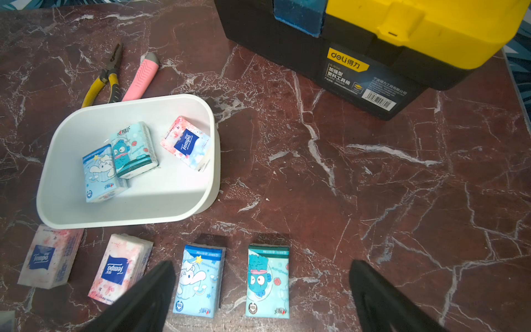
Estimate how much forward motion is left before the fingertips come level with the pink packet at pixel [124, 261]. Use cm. 10.6 centimeters.
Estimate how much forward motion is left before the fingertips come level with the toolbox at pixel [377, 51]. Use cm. 16.6 centimeters.
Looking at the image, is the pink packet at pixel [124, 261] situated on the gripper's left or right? Left.
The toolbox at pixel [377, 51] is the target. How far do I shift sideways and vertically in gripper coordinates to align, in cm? Right: 12.2 centimeters and up: 9.9 centimeters.
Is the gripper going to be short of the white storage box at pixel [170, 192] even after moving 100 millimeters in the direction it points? Yep.
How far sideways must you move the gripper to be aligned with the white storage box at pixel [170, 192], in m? Left: 0.146 meters.
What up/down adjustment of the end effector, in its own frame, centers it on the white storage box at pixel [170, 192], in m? Down: 0.084 meters.
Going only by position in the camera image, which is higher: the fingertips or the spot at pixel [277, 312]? The fingertips.
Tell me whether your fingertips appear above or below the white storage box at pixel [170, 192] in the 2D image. Below.
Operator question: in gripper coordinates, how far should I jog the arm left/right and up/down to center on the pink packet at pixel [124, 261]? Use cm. Left: 18.5 centimeters and down: 13.4 centimeters.
